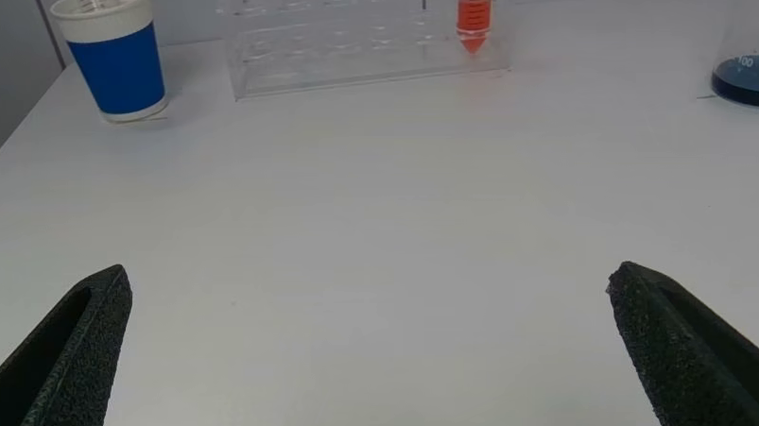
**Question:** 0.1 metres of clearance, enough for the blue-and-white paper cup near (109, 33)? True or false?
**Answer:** true

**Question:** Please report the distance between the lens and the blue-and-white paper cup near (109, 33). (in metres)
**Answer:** 0.474 metres

